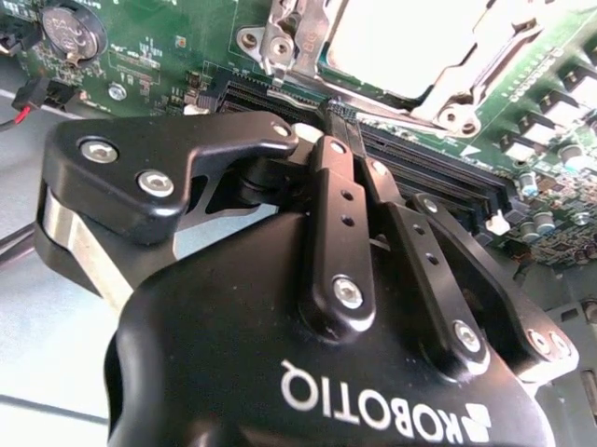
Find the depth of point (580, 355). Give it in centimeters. about 16.7 cm
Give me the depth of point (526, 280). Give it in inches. about 8.1 in
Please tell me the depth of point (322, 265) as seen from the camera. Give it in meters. about 0.064 m
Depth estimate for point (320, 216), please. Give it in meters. about 0.076 m
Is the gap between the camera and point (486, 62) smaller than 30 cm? yes
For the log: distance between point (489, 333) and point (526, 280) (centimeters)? about 14.7 cm
